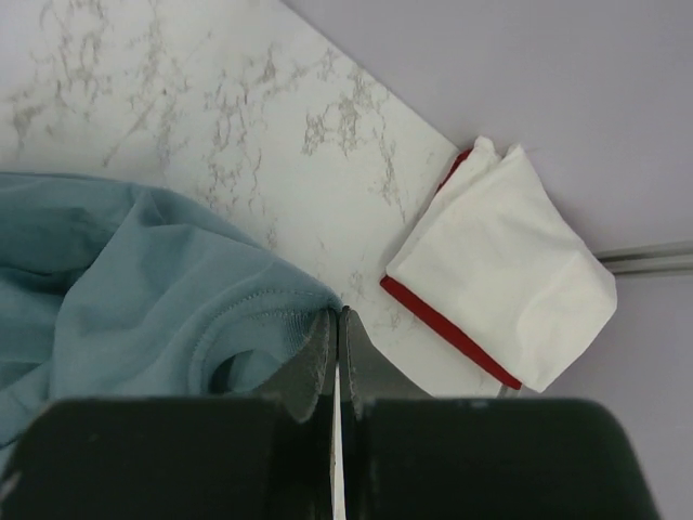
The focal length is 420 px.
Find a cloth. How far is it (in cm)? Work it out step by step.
Location: (492, 259)
Edges: (432, 201), (596, 334)
Apparent size = sqrt((596 - 432)^2 + (334 - 201)^2) = 211 px
True size: about 23.6 cm
Depth = focal length * true size / apparent size = 420 * 23.6 / 211 = 47.0 cm
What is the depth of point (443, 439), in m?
0.032
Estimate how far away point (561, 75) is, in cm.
39.2
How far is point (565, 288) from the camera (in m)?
0.484
